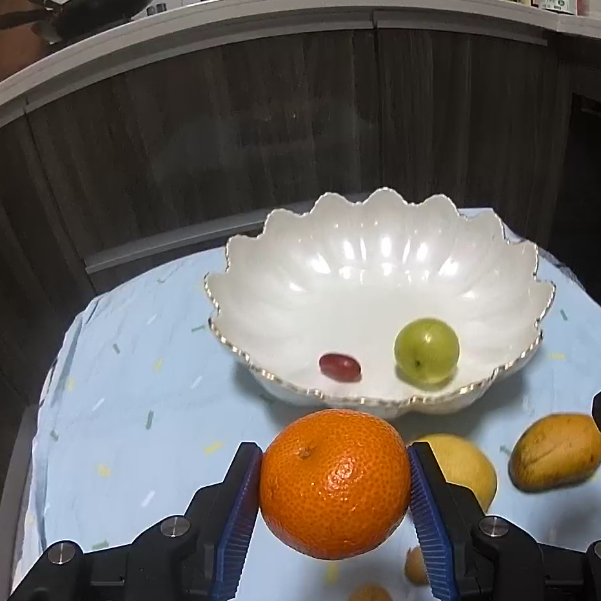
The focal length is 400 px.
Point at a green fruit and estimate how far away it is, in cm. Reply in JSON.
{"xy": [427, 352], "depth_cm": 26.9}
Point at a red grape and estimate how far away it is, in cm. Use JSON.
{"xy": [340, 366], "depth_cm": 29.9}
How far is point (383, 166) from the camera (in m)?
0.658
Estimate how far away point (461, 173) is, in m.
0.692
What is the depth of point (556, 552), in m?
0.071
